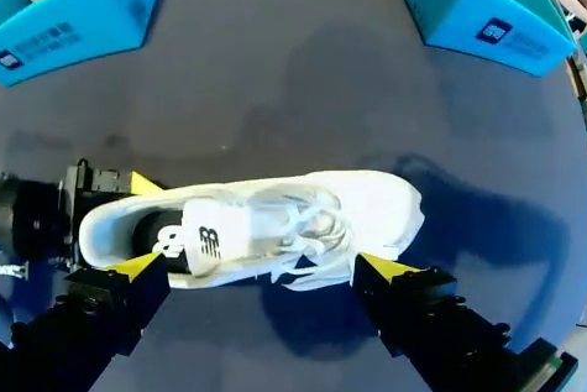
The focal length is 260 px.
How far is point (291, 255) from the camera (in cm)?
16.7
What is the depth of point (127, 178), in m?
0.218
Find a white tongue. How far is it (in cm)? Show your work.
Pixel: (221, 231)
Endpoints: (183, 236), (282, 236)
Size in the image = 282 - 183 = 99 px
Physical size ≈ 6.5 cm
Depth = focal length · physical size / size in the image = 260 · 6.5 / 99 = 17.1 cm
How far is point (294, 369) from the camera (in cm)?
21.9
